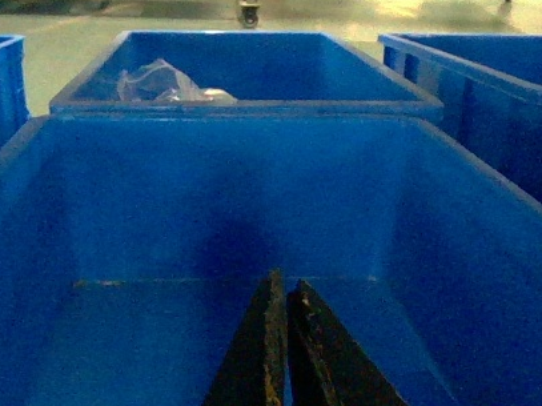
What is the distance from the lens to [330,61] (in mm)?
830

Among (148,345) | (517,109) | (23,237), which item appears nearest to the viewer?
(23,237)

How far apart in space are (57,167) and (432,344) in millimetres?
324

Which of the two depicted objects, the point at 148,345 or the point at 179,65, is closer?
the point at 148,345

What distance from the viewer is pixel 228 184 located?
460 millimetres

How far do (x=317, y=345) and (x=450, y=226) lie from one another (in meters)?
0.323

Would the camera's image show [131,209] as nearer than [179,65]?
Yes

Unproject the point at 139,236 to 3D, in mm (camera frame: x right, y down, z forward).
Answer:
(-117, 29, 468)

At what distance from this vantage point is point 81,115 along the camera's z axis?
0.429 metres

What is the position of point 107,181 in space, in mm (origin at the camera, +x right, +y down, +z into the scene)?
(-139, -18, 445)

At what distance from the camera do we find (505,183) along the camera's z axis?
1.085ft

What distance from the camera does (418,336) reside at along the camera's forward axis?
0.434 m

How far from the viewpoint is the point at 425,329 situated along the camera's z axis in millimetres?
424

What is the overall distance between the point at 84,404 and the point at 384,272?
0.905ft

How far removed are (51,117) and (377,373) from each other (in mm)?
402

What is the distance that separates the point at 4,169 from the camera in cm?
31.9

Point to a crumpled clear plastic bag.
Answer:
(165,85)

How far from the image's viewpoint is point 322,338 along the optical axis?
3.23 inches
